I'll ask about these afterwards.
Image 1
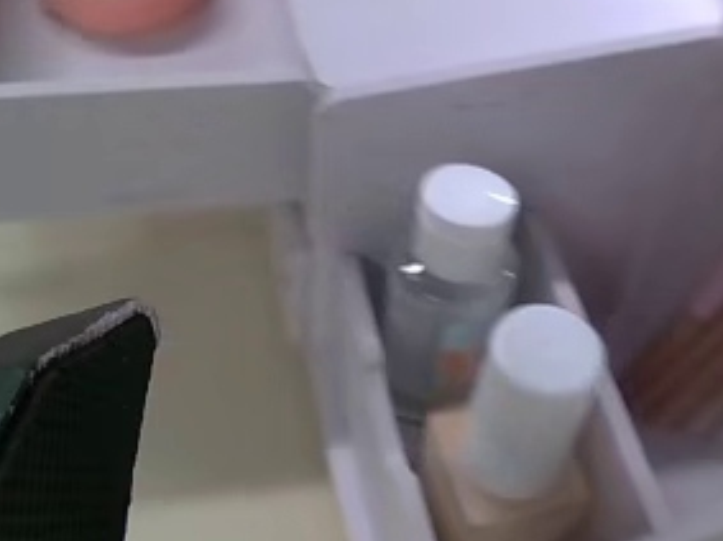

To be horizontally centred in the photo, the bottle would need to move left.
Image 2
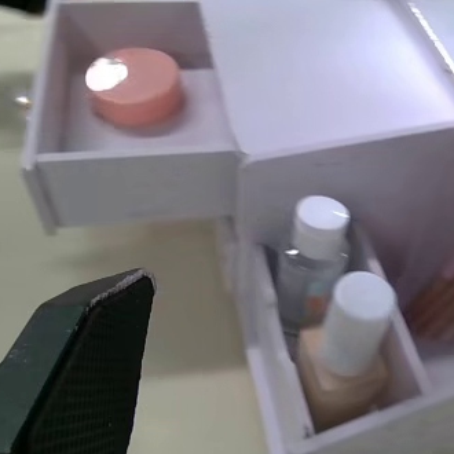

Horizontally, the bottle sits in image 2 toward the right.
